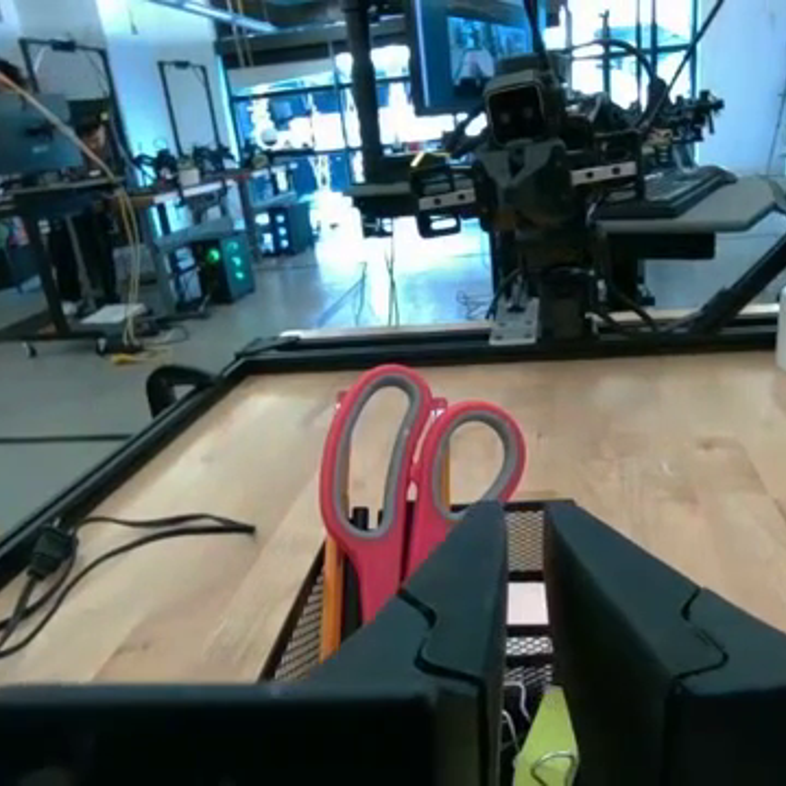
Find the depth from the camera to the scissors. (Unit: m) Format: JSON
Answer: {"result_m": 0.243}
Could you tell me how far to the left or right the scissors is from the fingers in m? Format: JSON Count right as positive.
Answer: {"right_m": -0.033}
